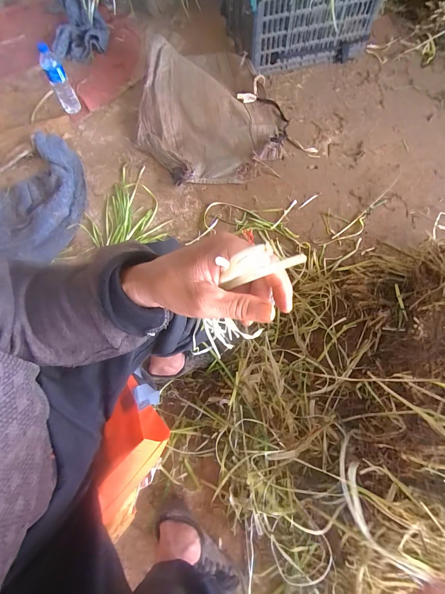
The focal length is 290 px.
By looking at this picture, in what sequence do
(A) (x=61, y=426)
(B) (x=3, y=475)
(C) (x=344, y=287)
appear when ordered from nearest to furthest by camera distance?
(B) (x=3, y=475)
(A) (x=61, y=426)
(C) (x=344, y=287)

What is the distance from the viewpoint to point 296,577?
22.69 inches

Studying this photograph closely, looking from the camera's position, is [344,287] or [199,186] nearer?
[344,287]

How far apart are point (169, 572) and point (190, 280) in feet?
1.436

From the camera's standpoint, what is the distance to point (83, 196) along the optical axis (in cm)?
96.0

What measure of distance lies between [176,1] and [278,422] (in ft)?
5.445

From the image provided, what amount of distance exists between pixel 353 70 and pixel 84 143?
106.8 cm

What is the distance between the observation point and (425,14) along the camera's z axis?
1.207m

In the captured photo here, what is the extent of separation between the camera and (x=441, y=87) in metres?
1.110

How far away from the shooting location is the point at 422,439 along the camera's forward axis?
501 mm

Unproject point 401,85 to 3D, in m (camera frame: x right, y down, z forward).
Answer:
(0.696, -0.819, 1.110)

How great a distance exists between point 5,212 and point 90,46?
84.5 cm

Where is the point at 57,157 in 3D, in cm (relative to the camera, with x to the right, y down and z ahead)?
(-58.5, -49.5, 101.5)

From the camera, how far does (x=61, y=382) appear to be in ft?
1.278

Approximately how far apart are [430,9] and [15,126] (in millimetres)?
1770

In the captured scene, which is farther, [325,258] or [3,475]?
[325,258]

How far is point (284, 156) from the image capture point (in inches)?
38.54

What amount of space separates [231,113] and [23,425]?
1.116m

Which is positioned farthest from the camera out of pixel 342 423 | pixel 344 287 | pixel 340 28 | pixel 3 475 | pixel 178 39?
pixel 178 39

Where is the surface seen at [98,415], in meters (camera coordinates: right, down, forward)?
(-0.196, 0.188, 0.454)

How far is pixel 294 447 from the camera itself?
59.2cm

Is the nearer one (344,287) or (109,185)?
(344,287)

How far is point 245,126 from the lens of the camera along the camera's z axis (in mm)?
1033
